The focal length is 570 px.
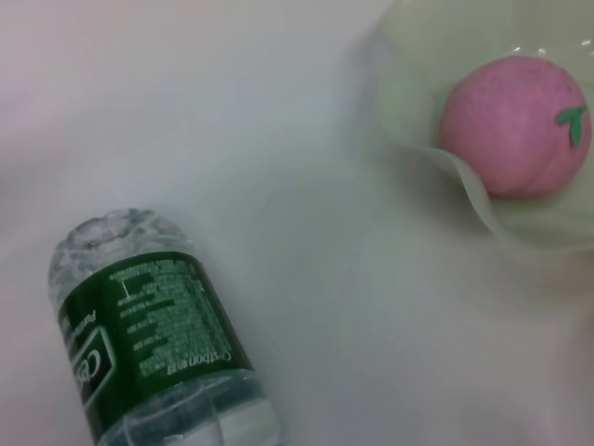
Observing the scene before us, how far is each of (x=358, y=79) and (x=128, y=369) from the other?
22.6 centimetres

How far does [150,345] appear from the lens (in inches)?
7.55

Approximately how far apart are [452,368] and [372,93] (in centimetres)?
16.9

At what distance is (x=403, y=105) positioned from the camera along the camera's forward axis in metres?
0.279

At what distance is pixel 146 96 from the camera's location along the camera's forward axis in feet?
1.153

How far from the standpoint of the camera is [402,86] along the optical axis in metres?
0.286

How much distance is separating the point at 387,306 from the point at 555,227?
0.294 feet

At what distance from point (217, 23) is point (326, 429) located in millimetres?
275

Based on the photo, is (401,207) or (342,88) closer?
(401,207)

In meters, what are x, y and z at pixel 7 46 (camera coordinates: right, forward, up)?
(-0.195, 0.390, 0.119)

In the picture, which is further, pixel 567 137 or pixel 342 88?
pixel 342 88

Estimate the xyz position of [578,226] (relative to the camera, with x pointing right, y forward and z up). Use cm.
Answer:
(13.3, 27.1, -0.2)

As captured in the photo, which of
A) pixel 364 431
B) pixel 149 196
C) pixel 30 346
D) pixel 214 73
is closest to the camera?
pixel 364 431

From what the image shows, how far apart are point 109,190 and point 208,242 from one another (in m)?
0.068

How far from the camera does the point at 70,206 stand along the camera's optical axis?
308 mm

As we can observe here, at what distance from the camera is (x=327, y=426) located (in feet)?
0.762

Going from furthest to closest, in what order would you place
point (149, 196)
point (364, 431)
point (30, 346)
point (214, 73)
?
1. point (214, 73)
2. point (149, 196)
3. point (30, 346)
4. point (364, 431)

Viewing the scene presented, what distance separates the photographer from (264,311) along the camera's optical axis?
26.3 cm

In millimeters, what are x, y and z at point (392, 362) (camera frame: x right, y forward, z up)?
(41, 245, -60)

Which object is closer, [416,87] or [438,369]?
[438,369]

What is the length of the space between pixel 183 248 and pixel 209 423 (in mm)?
74

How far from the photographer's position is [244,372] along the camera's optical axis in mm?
202

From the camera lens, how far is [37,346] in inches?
10.37
